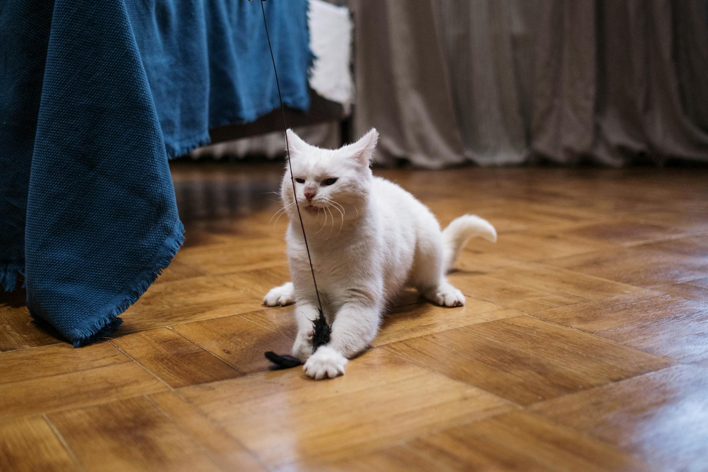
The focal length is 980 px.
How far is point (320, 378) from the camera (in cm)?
96.2
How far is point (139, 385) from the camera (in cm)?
95.8
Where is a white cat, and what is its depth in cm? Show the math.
Location: (359, 248)
Opposite edges: (340, 374), (371, 129)
Apparent size = √((371 - 340)² + (374 - 129)²) = 247 px
Physical size ≈ 26.9 cm
Depth = focal length · physical size / apparent size = 980 · 26.9 / 247 = 106.7 cm
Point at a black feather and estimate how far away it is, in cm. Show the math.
Location: (316, 342)
Opposite edges: (270, 369), (328, 325)
Apparent size = √((328 - 270)² + (369 - 325)²) = 73 px
Physical size ≈ 7.5 cm
Depth = focal length · physical size / apparent size = 980 · 7.5 / 73 = 100.7 cm
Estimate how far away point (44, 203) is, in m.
1.068
